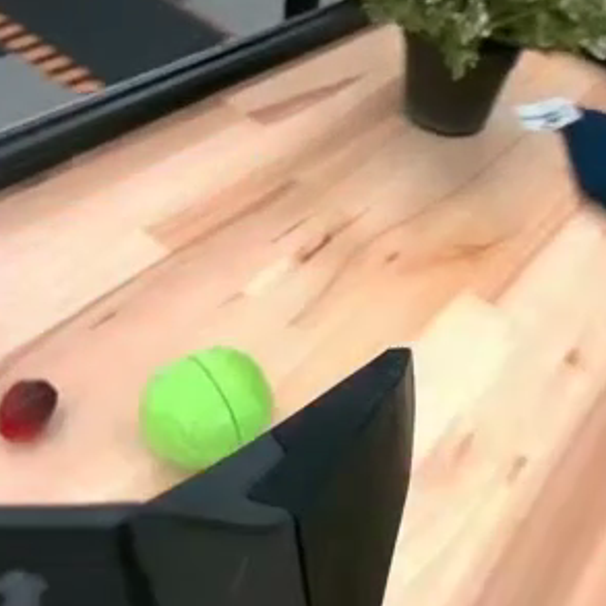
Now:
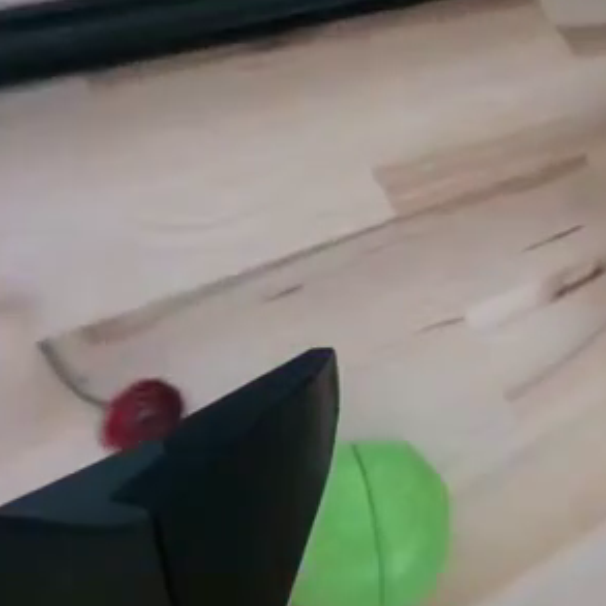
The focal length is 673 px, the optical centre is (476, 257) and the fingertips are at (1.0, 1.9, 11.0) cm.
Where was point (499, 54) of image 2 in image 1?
[208, 140]
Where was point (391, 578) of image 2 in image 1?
[241, 420]
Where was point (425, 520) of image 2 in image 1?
[256, 388]
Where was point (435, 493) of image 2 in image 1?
[259, 374]
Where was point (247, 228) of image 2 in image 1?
[60, 291]
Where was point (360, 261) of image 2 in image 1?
[155, 285]
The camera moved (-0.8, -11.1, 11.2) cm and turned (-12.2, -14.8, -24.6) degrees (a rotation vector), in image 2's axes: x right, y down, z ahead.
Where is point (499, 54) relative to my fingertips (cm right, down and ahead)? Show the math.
Same point in image 1: (208, 140)
Lens distortion: small
Corrected for the turn = (208, 140) rotated by (12.2, 14.8, 24.6) degrees = (481, -70)
Shift in y = -70 - 54 = -124 px
Pixels from centre = -70 - 257 = -327 px
Depth = (focal length * move down - pixels from centre * move ahead) / shift = (673 * (-11.1) - (-327) * 11.2) / (-124) = (-7470.3 - (-3662.4)) / (-124) = -3807.9 / (-124) = 30.7 cm
Right of the camera = (x - centre x) * depth / focal length = (499 - 476) * 30.7 / 673 = 1.0 cm
Down from the camera = (y - centre y) * depth / focal length = (54 - 257) * 30.7 / 673 = -9.3 cm
From the fingertips = (right, down, depth) - fingertips = (1.0, -9.3, 30.7) - (1.0, 1.9, 11.0) = (0.0, -11.2, 19.7) cm
Between the fingers? no
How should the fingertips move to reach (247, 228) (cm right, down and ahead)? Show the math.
Same point in image 1: (60, 291)
Lens distortion: small
Corrected for the turn = (60, 291) rotated by (12.2, 14.8, 24.6) degrees = (307, 25)
Shift in y = 25 - 228 = -203 px
Pixels from centre = 25 - 257 = -232 px
Depth = (focal length * move down - pixels from centre * move ahead) / shift = (673 * (-11.1) - (-232) * 11.2) / (-203) = (-7470.3 - (-2598.4)) / (-203) = -4871.9 / (-203) = 24.0 cm
Right of the camera = (x - centre x) * depth / focal length = (247 - 476) * 24.0 / 673 = -8.2 cm
Down from the camera = (y - centre y) * depth / focal length = (228 - 257) * 24.0 / 673 = -1.0 cm
From the fingertips = (right, down, depth) - fingertips = (-8.2, -1.0, 24.0) - (1.0, 1.9, 11.0) = (-9.2, -2.9, 13.0) cm
Between the fingers? no
